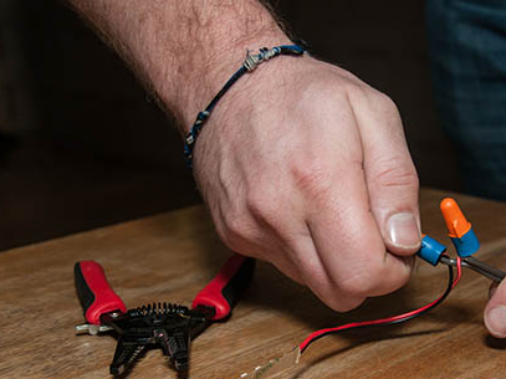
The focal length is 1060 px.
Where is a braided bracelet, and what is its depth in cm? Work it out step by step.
Position in the image: (240, 72)
Edge pixels: (183, 152), (281, 45)
Apparent span = sqrt((281 - 183)^2 + (152 - 45)^2) = 145 px
True span: about 6.9 cm
Depth = focal length * true span / apparent span = 1060 * 6.9 / 145 = 50.4 cm
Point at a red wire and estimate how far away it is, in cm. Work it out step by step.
Position in the image: (383, 319)
Edge pixels: (300, 347), (461, 276)
Apparent span = sqrt((461 - 300)^2 + (347 - 276)^2) = 176 px
True span: about 8.2 cm
Depth = focal length * true span / apparent span = 1060 * 8.2 / 176 = 49.4 cm
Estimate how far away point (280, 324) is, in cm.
52.4
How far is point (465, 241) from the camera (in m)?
0.49
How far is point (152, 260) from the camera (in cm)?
62.0
